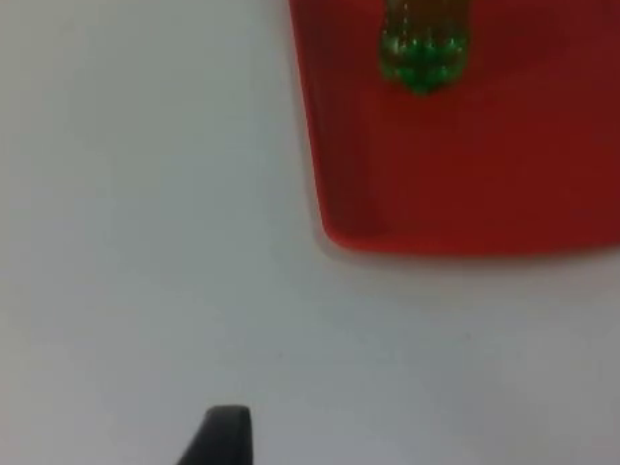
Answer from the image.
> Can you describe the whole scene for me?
A red tray with a rounded corner sits on a plain, pale surface, and part of a shiny green object, which looks like a bottle, is in it at the top of the view. A dark shape, probably part of the gripper, pokes in at the bottom edge.
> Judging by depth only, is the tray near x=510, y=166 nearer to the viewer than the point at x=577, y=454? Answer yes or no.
no
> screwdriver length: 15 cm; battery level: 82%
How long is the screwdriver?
15 cm
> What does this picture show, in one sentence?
It shows a close view of a red tray on a pale surface with part of a shiny green object in it.
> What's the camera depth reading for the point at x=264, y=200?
0.529 m.
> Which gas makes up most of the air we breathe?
Nitrogen
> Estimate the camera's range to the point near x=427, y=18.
Looks like 0.541 m.
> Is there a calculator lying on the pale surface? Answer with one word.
No
